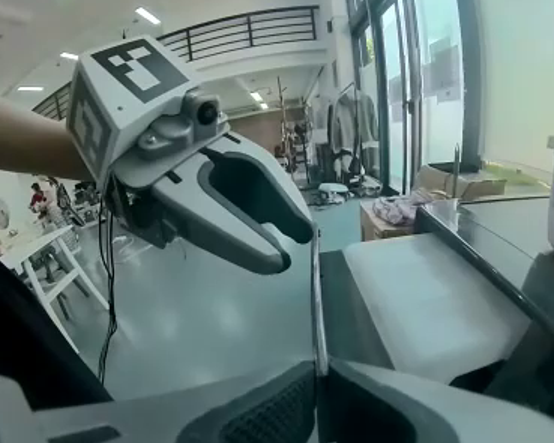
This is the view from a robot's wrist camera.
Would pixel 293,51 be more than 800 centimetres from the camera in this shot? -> no
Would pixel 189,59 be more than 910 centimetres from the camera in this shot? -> no
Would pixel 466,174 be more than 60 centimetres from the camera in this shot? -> yes
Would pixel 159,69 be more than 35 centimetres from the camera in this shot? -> no
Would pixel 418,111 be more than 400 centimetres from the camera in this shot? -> no
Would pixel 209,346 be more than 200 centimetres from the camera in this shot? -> no
